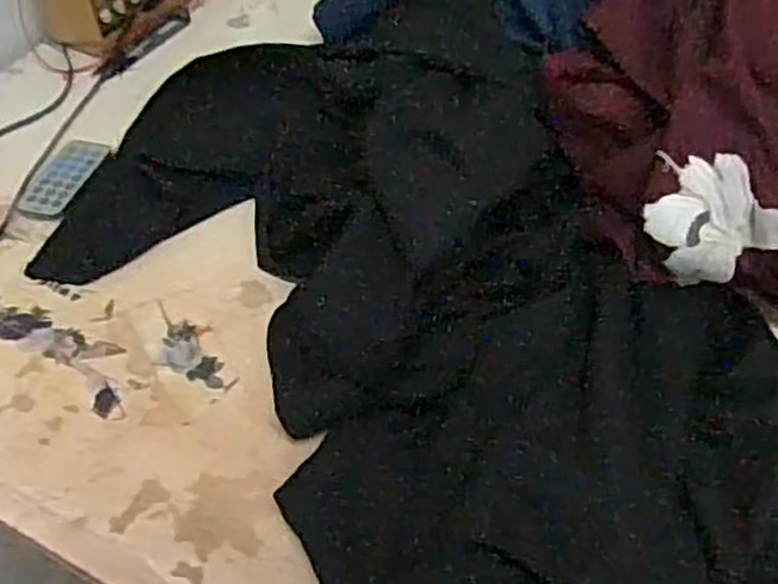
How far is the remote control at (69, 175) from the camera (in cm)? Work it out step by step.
Edges: (89, 141), (27, 219)
True size across the line of sight: about 7.8 cm
Apparent size = sqrt((89 - 27)^2 + (219 - 141)^2) = 100 px
Focal length: about 800 px
Depth = focal length * true size / apparent size = 800 * 7.8 / 100 = 62.4 cm
